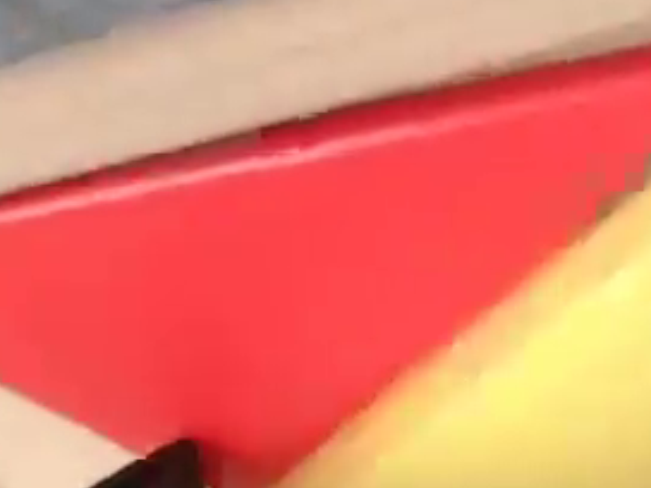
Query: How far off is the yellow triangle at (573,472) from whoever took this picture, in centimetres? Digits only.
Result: 12.2
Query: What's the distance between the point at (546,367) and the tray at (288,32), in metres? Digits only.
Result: 0.044
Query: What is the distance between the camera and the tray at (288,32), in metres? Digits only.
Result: 0.108
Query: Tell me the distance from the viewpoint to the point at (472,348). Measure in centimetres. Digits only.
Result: 12.0
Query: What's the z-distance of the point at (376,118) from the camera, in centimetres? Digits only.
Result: 11.2
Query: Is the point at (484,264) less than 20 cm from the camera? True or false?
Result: True.
